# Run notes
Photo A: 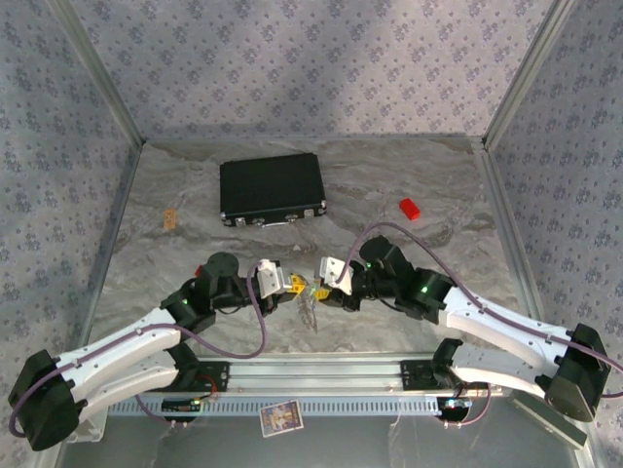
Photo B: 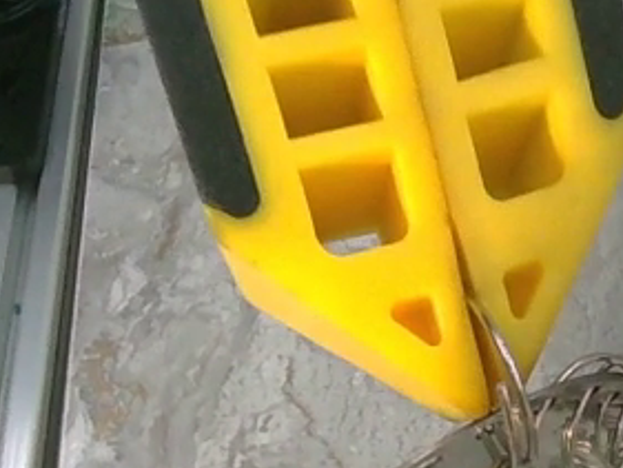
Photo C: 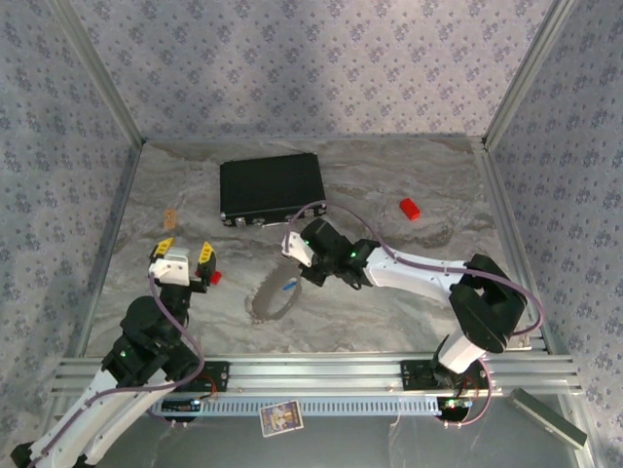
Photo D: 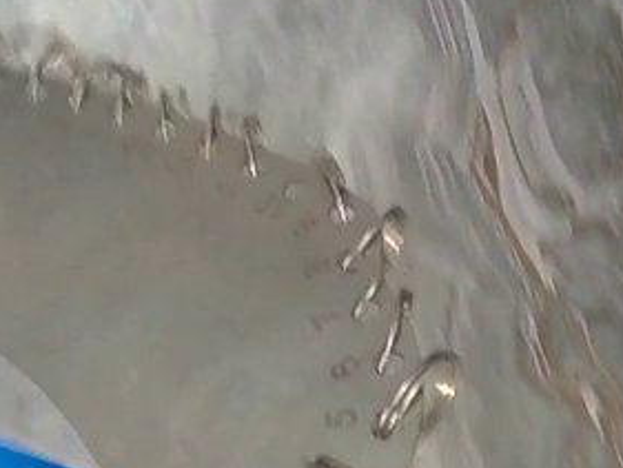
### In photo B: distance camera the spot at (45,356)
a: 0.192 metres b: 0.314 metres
b

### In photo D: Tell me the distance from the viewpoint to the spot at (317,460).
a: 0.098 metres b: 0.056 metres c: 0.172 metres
c

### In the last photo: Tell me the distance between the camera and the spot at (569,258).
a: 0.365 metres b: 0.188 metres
b

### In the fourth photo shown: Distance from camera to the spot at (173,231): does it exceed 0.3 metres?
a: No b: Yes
a

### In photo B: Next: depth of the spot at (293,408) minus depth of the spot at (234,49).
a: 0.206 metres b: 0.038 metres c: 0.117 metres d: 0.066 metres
a

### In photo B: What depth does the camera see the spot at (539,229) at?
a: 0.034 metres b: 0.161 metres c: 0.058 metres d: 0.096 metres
d

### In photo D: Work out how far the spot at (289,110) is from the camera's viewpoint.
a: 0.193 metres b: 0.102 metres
a

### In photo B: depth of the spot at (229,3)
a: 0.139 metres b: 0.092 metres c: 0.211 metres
b

